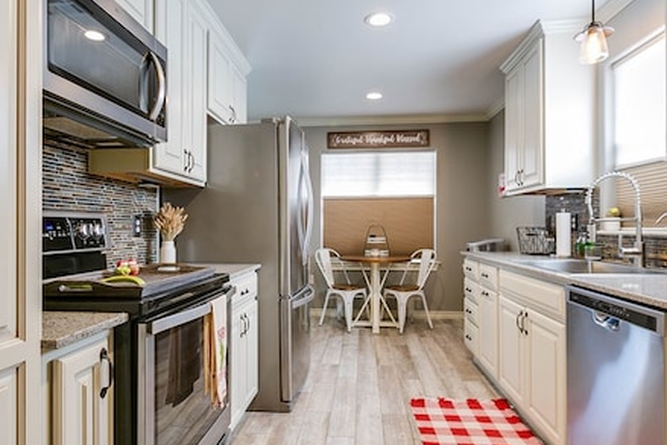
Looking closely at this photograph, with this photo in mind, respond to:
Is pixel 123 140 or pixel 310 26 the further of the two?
pixel 310 26

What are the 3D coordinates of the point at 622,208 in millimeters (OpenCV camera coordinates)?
(1767, -83, 2936)

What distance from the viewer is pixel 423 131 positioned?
5.61 meters

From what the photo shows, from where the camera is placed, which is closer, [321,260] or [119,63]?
[119,63]

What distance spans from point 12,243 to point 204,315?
91cm

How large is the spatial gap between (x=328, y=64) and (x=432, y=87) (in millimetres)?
1145

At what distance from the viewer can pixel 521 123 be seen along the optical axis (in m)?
3.57

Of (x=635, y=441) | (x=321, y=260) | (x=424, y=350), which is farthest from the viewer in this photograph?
(x=321, y=260)

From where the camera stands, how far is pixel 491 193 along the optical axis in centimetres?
539

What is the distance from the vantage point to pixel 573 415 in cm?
192

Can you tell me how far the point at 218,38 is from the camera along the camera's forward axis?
3015 millimetres

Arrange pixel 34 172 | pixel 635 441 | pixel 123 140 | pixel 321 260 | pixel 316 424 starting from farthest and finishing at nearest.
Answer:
pixel 321 260
pixel 316 424
pixel 123 140
pixel 635 441
pixel 34 172

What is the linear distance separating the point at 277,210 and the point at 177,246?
26.5 inches

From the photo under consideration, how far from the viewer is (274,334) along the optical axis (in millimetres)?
2801

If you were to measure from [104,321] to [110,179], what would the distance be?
4.13ft

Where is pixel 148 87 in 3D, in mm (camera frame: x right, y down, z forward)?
(-696, -505, 1701)

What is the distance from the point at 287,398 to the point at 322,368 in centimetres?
88

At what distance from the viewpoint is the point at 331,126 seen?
5678 millimetres

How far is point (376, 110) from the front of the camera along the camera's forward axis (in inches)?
208

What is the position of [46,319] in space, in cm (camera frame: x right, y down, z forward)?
(-74, 25, 115)

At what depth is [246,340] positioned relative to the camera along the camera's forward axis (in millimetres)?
2566

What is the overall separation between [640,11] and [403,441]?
267cm

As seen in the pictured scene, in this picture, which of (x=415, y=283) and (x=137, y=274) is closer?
(x=137, y=274)
